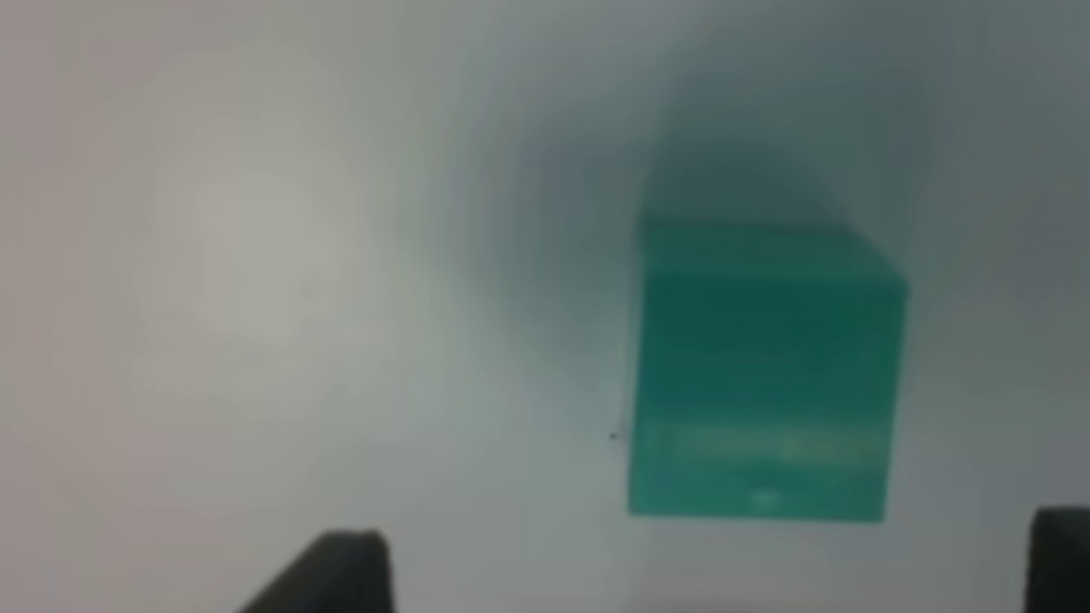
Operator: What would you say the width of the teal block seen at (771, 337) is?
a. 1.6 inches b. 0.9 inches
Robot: a.
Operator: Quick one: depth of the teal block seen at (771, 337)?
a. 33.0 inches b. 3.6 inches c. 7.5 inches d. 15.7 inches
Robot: c.
